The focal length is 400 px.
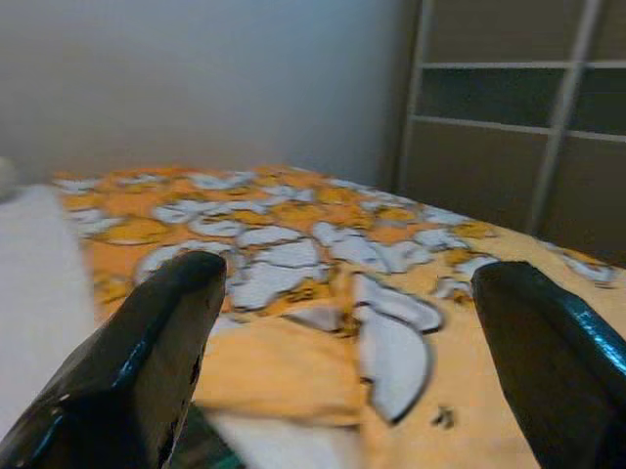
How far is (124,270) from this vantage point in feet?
2.082

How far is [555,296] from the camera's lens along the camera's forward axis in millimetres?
77

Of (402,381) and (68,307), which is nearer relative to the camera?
(402,381)

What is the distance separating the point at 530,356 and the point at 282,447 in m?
0.326

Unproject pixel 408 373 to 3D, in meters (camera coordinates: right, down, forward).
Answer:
(0.090, 0.134, 0.387)

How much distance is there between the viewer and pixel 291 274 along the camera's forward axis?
2.159ft

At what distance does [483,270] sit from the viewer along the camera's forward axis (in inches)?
3.89

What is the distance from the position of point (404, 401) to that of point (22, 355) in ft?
1.379

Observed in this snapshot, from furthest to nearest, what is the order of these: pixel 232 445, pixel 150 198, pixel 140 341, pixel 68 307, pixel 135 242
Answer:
pixel 150 198 → pixel 135 242 → pixel 68 307 → pixel 232 445 → pixel 140 341

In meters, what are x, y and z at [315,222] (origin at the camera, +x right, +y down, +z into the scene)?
(0.000, -0.029, 0.900)

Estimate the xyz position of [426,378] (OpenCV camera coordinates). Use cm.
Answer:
(10.8, 13.8, 38.7)

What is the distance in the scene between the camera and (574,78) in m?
1.357

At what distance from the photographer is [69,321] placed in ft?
1.678

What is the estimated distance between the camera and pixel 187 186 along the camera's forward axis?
1117mm

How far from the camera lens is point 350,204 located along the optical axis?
1.031 m

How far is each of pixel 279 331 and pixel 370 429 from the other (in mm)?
160

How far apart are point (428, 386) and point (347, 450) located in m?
0.096

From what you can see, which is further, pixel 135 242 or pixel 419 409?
pixel 135 242

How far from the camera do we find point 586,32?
4.279ft

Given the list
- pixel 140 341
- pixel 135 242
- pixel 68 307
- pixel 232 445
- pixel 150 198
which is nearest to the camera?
pixel 140 341

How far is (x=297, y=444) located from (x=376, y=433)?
71 mm

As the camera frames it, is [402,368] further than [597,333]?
Yes

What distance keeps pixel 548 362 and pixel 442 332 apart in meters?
0.382
